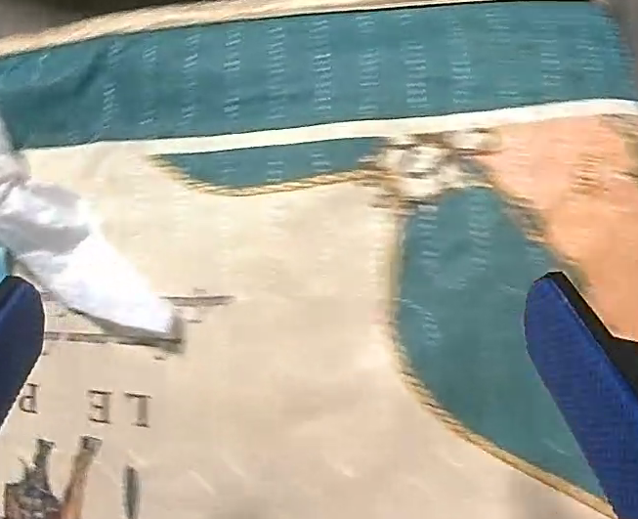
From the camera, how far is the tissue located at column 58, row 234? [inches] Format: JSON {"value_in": 8.6}
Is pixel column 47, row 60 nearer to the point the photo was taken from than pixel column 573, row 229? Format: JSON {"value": false}
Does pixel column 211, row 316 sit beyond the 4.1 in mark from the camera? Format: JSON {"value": true}
